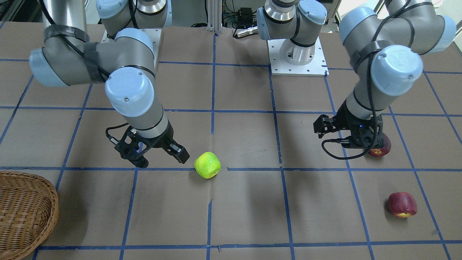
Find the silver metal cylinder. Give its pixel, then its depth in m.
(246, 31), 1.175 m
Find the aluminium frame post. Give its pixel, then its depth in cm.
(214, 10), 109.9 cm
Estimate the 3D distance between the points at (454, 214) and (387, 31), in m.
0.713
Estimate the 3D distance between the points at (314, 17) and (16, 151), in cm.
114.1
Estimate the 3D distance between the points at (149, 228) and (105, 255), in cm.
13.3
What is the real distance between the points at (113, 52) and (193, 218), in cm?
52.0
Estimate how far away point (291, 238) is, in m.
0.757
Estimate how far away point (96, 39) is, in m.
1.134
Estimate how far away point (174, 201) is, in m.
0.797
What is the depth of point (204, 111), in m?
0.974
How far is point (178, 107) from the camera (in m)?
0.974
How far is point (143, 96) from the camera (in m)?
0.434
